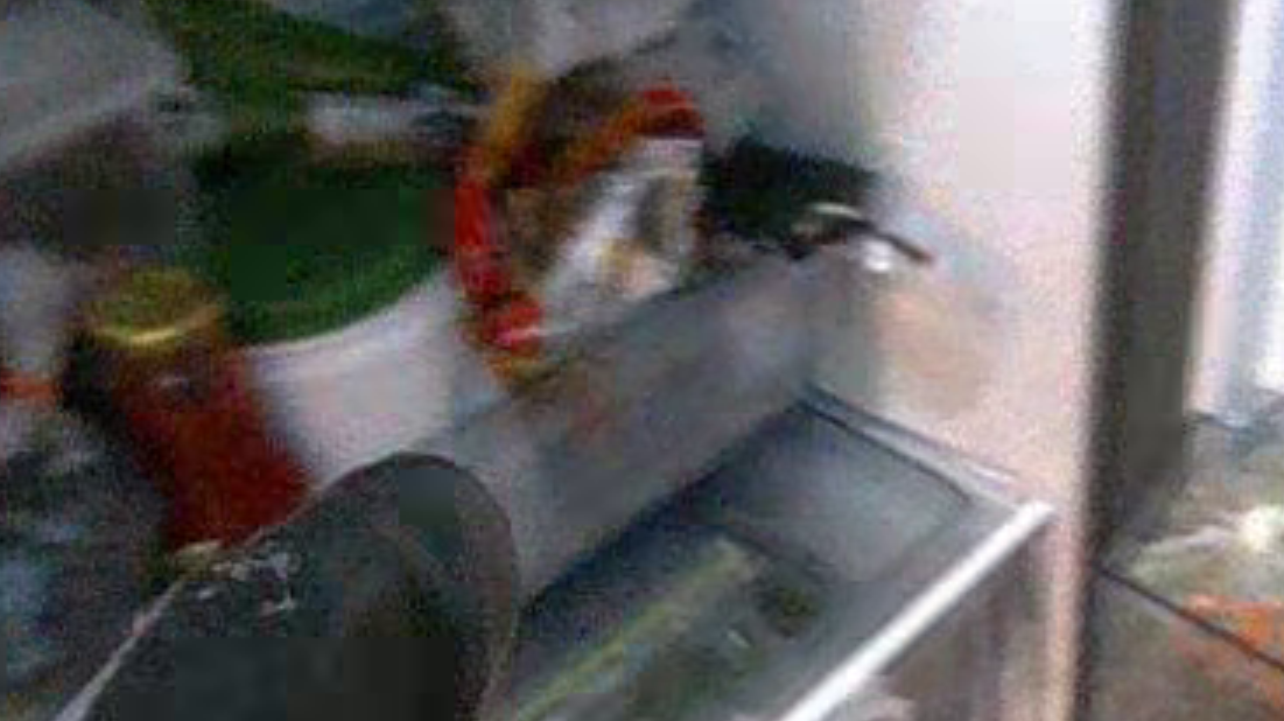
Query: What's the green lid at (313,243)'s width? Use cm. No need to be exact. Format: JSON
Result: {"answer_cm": 7}
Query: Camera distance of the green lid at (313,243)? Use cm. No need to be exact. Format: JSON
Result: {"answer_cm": 49}
